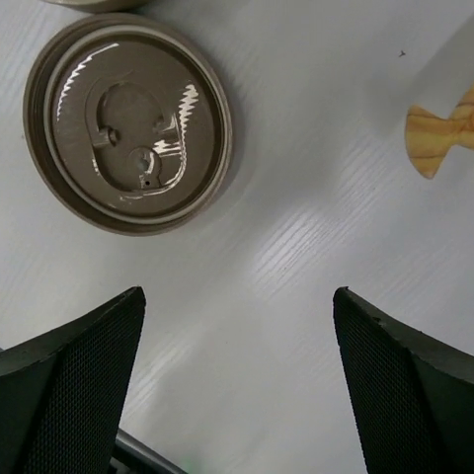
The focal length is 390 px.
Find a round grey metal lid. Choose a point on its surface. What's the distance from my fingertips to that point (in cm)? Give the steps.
Where the fingertips would meet: at (236, 292), depth ≈ 14.9 cm
Round grey metal lid: at (128, 118), depth ≈ 21.7 cm
Ahead = object depth - fingertip depth = 21.7 - 14.9 = 6.8 cm
Right of the fingertips ≈ -6.2 cm
Down from the fingertips ≈ -8.9 cm
Distance = sqrt(ahead^2 + right^2 + down^2) = sqrt(6.8^2 + (-6.2)^2 + (-8.9)^2) = 12.8 cm
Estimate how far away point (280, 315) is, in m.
0.258
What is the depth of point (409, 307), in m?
0.246
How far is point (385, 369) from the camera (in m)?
0.093
